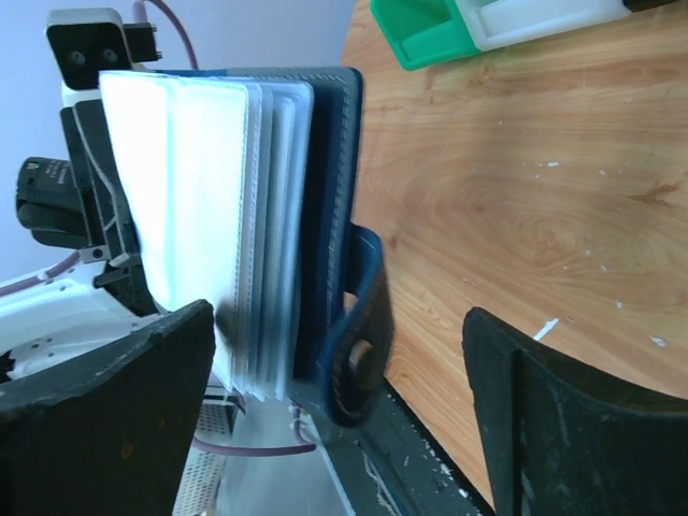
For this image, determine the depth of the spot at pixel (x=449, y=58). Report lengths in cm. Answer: 37.2 cm
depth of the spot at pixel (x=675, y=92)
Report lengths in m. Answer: 0.220 m
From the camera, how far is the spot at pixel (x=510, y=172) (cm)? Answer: 32.1 cm
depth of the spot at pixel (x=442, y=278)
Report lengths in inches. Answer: 14.7 in
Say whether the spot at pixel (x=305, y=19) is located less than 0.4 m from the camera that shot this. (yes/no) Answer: no
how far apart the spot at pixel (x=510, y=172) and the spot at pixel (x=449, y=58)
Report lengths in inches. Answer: 4.7 in
